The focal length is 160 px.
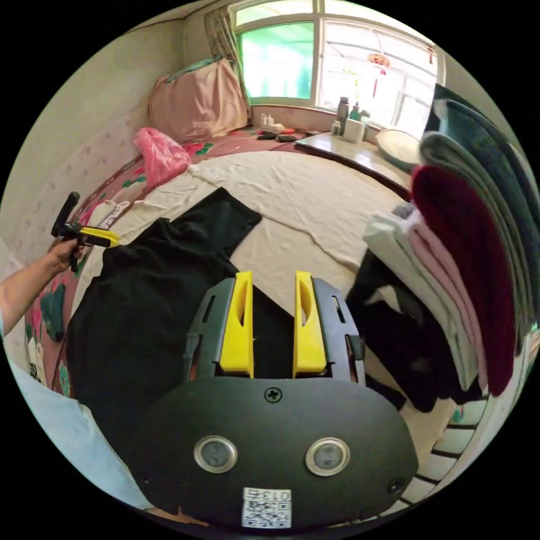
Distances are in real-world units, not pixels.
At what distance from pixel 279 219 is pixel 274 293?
0.576 feet

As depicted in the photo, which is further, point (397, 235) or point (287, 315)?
point (287, 315)

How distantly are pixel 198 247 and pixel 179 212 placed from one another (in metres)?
0.16

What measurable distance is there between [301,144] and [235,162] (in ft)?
1.04

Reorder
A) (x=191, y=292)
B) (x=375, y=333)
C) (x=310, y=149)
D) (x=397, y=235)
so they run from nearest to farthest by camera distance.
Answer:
(x=397, y=235) → (x=375, y=333) → (x=191, y=292) → (x=310, y=149)

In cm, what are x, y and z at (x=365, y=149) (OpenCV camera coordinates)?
(50.7, -67.8, 59.5)

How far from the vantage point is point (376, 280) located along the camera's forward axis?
0.15 m

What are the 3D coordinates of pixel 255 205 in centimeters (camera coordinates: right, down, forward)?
(-3.9, -17.3, 36.6)

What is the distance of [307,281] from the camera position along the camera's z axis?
105mm

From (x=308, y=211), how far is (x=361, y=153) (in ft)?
1.88

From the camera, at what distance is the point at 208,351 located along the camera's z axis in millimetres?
64

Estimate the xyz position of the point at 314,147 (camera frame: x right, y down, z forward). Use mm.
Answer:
(184, -553, 535)

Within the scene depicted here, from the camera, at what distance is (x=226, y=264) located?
28.8 cm

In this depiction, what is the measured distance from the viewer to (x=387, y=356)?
188 millimetres

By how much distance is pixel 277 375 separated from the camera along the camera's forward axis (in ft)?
0.67

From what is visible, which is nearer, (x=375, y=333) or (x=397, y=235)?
(x=397, y=235)

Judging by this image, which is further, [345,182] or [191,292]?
[345,182]

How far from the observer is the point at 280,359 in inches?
8.48

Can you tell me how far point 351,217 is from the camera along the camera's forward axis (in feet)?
1.16

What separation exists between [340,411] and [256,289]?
0.23 m

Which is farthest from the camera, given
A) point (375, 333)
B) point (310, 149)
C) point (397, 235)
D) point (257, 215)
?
point (310, 149)

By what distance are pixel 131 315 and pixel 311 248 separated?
0.39 metres

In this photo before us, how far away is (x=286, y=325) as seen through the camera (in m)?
0.24
